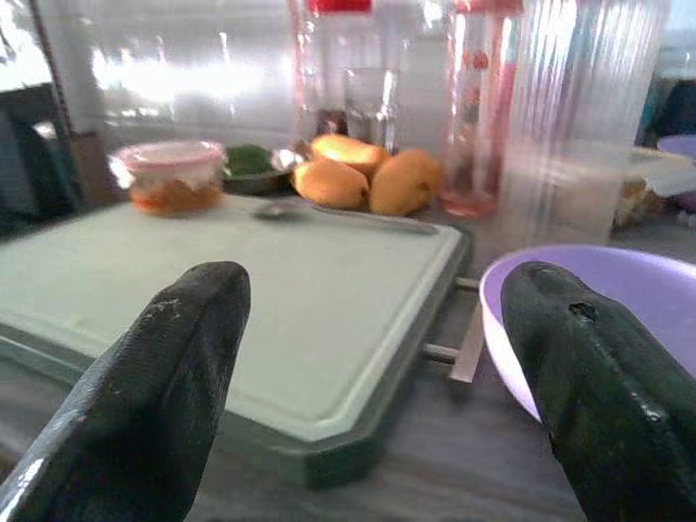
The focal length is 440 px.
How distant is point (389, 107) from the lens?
639 mm

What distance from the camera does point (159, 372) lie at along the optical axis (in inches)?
2.37

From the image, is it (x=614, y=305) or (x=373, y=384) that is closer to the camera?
(x=614, y=305)

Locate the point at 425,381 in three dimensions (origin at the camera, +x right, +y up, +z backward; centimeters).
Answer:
(4.3, -6.9, -25.6)

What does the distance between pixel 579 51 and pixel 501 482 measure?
26.9 cm

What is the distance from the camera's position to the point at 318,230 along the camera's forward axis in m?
0.42

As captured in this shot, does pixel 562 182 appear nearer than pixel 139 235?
Yes

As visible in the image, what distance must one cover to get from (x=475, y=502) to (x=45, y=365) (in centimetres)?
24.8

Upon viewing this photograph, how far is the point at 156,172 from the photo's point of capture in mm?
431

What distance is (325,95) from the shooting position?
0.71 meters

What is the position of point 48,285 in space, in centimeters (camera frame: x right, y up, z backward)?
(-22.8, -1.8, -33.2)

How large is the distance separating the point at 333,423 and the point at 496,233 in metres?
0.29

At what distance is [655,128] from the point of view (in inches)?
23.93

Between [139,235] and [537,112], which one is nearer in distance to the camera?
[537,112]

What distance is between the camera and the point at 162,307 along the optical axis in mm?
72

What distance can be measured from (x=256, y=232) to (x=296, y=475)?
0.26 meters

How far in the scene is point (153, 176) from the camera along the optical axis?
434 millimetres
